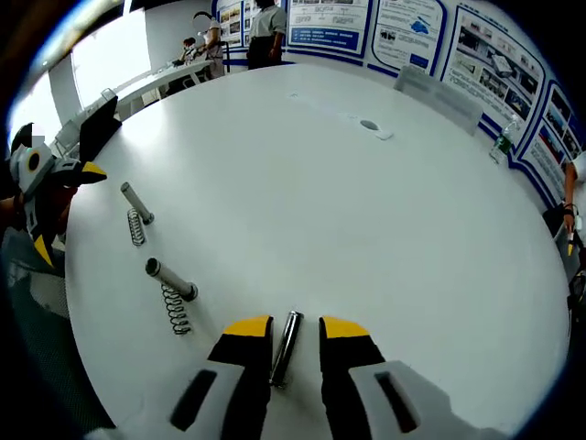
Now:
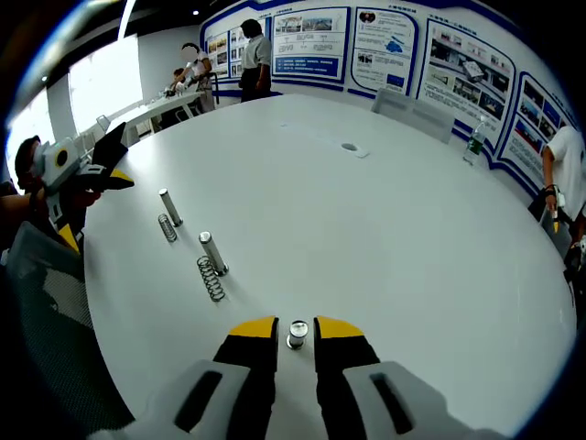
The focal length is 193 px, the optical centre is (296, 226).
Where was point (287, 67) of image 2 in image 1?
[304, 38]
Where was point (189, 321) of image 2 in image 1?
[155, 348]
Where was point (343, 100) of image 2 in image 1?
[363, 74]
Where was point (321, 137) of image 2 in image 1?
[335, 110]
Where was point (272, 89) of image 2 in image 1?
[285, 58]
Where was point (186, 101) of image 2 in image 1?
[194, 70]
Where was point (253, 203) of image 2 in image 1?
[237, 196]
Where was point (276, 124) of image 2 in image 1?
[284, 93]
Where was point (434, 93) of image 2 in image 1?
[459, 79]
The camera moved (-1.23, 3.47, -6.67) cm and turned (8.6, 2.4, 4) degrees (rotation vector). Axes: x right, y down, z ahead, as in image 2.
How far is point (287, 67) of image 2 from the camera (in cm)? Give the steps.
Same point in image 1: (304, 38)
Lens distortion: too large to triangulate
Depth by eye ~ 194.6 cm
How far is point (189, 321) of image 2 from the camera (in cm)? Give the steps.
Same point in image 1: (155, 348)
Lens distortion: too large to triangulate
Depth by eye ~ 15.1 cm
